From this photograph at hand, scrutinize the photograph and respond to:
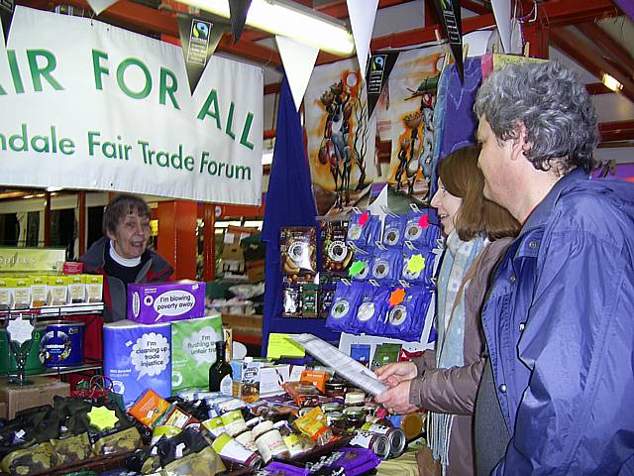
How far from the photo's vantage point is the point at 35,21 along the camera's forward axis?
126 inches

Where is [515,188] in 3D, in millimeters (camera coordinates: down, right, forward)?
(-123, 498, 1567)

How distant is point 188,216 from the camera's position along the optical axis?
23.2ft

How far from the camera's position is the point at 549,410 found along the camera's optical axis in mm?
1221

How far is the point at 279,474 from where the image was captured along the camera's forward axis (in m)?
2.03

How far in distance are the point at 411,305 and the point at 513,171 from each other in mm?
2093

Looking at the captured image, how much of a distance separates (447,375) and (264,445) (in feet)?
2.26

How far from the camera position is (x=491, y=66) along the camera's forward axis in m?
3.35

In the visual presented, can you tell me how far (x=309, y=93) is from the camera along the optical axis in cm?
472

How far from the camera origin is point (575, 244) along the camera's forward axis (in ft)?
4.20

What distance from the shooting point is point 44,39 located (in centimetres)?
321

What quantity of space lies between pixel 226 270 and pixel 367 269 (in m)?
5.09

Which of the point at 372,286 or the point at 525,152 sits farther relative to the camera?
the point at 372,286

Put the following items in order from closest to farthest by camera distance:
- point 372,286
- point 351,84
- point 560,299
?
point 560,299 < point 372,286 < point 351,84

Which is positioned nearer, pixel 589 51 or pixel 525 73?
pixel 525 73

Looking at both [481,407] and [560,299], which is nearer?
[560,299]

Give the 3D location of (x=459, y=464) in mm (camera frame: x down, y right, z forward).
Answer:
(851, 534, 2352)

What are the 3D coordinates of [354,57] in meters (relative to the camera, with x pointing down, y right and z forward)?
(-1.29, 0.27, 4.48)

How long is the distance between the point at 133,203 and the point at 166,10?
1395 mm

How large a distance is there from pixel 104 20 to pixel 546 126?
14.7 ft

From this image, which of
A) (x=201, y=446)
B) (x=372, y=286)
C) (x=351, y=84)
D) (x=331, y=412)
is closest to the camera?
(x=201, y=446)

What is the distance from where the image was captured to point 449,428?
8.27ft

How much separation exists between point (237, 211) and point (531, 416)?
26.3 ft
